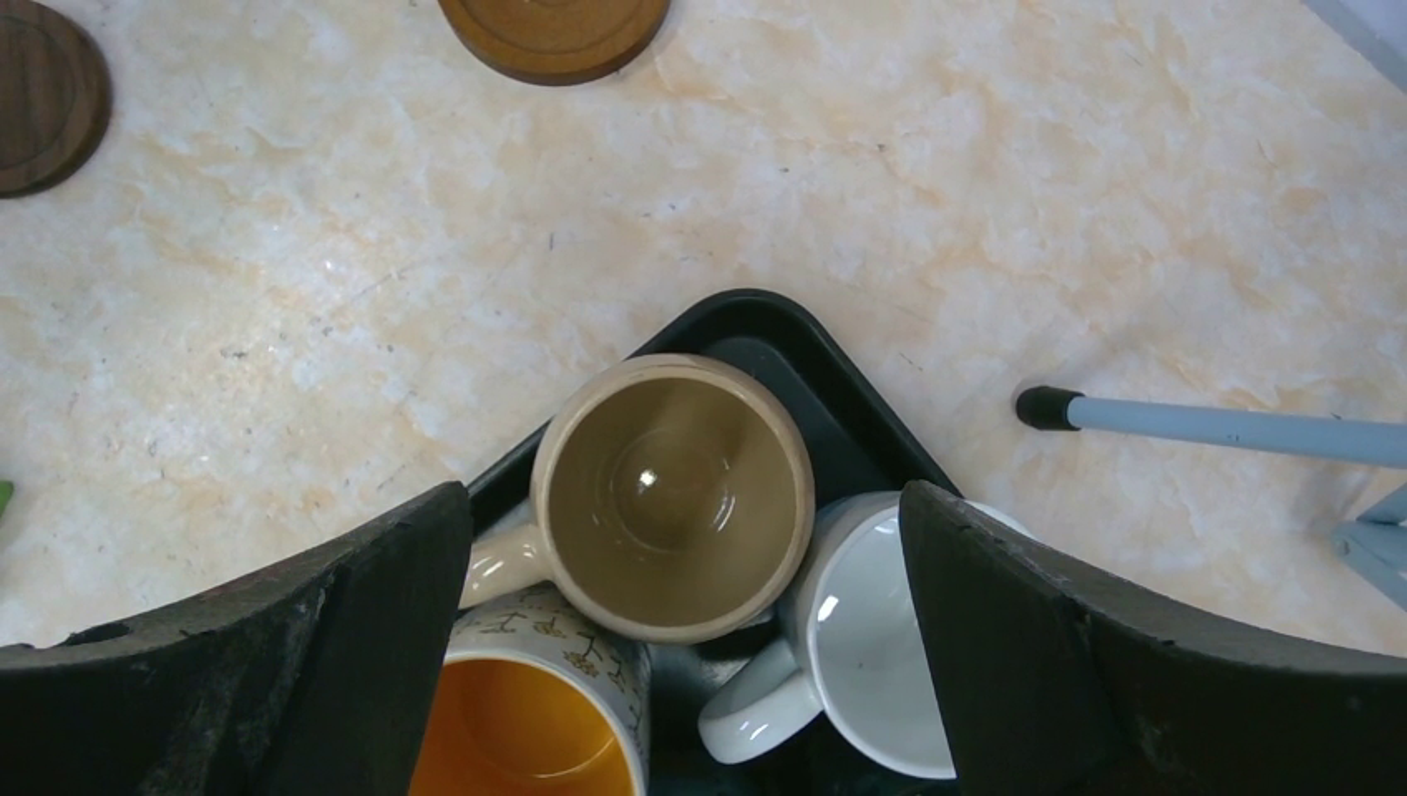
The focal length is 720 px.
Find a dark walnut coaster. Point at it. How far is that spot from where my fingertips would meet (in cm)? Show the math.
Where the fingertips would meet: at (685, 502), depth ≈ 14.9 cm
Dark walnut coaster: at (555, 42), depth ≈ 31.9 cm
Ahead = object depth − fingertip depth = 31.9 − 14.9 = 17.0 cm
Right of the fingertips ≈ -6.3 cm
Down from the fingertips ≈ -18.2 cm
Total distance = √(ahead² + right² + down²) = √(17.0² + (-6.3)² + (-18.2)²) = 25.7 cm
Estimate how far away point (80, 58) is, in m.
0.310
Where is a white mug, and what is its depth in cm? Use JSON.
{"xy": [842, 667], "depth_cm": 23.2}
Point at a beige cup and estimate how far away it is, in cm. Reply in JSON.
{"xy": [666, 534], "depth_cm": 30.2}
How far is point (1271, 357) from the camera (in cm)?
33.5
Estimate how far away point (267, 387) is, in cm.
30.8
